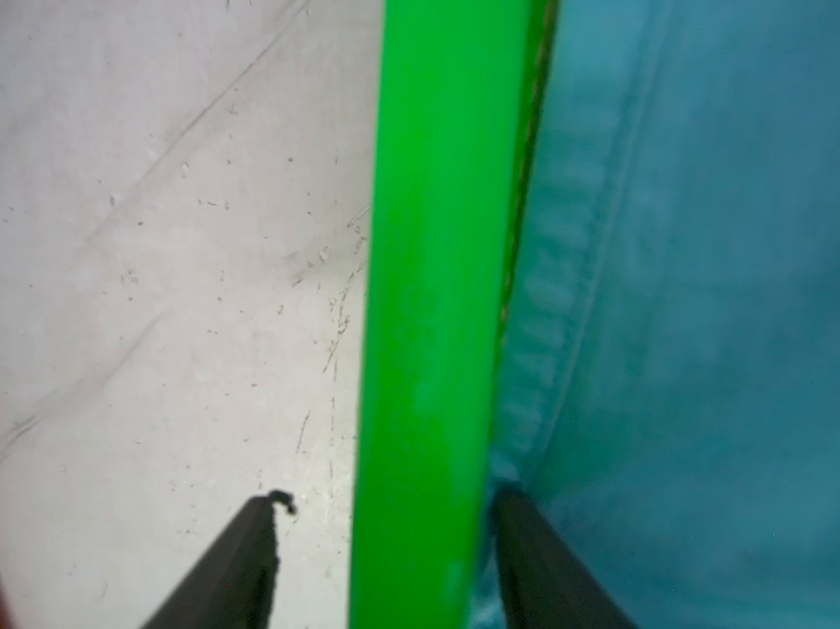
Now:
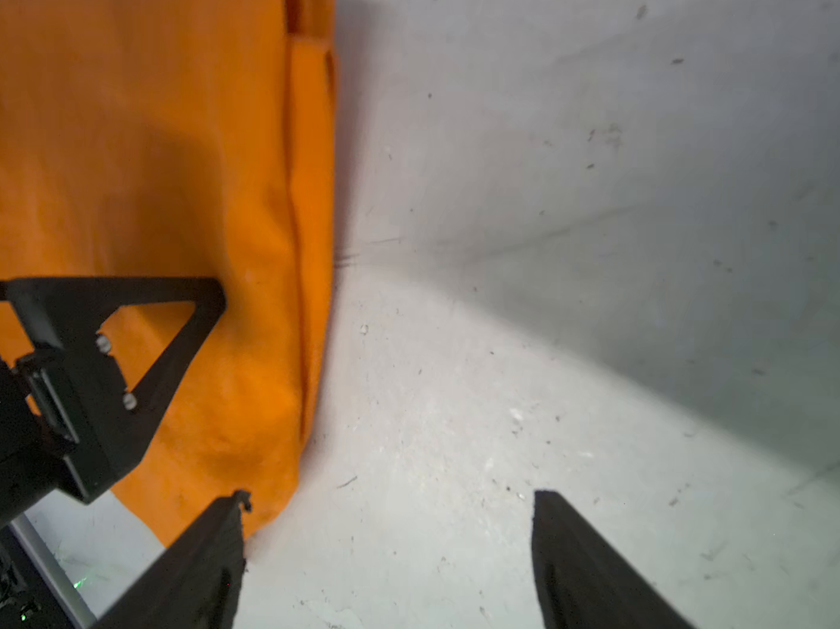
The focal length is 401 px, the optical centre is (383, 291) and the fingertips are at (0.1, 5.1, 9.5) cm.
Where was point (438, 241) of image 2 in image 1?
[77, 381]
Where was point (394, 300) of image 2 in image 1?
[70, 436]
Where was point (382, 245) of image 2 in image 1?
[47, 400]
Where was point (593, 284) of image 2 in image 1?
[165, 370]
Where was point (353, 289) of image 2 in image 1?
[42, 441]
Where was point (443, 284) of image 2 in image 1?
[92, 410]
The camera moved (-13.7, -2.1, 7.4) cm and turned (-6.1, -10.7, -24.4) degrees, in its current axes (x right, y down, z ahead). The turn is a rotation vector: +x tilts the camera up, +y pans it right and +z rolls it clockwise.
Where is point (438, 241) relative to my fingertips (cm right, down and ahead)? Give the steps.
Match in image 1: (77, 381)
Lens distortion: small
Without the rotation = (77, 381) rotated by (6.1, 10.7, 24.4) degrees = (181, 227)
Parallax in x = 181 - 438 = -257 px
Pixels from centre = 181 - 383 = -202 px
Depth = (focal length × move right - pixels from centre × move ahead) / parallax = (401 × (-13.7) - (-202) × 7.4) / (-257) = (-5493.7 - (-1494.8)) / (-257) = -3998.9 / (-257) = 15.6 cm
Right of the camera ≈ 2.1 cm
Down from the camera ≈ -1.8 cm
Offset = (right, down, depth) - fingertips = (2.1, -1.8, 15.6) - (0.1, 5.1, 9.5) = (2.0, -6.9, 6.1) cm
Between the fingers? no
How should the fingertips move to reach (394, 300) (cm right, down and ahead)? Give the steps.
Match in image 1: (70, 436)
Lens distortion: small
Without the rotation = (70, 436) rotated by (6.1, 10.7, 24.4) degrees = (160, 269)
Parallax in x = 160 - 394 = -234 px
Pixels from centre = 160 - 383 = -223 px
Depth = (focal length × move right - pixels from centre × move ahead) / parallax = (401 × (-13.7) - (-223) × 7.4) / (-234) = (-5493.7 - (-1650.2)) / (-234) = -3843.5 / (-234) = 16.4 cm
Right of the camera = (x - centre x) × depth / focal length = (394 - 383) × 16.4 / 401 = 0.4 cm
Down from the camera = (y - centre y) × depth / focal length = (300 - 291) × 16.4 / 401 = 0.4 cm
Offset = (right, down, depth) - fingertips = (0.4, 0.4, 16.4) - (0.1, 5.1, 9.5) = (0.3, -4.7, 6.9) cm
Between the fingers? no
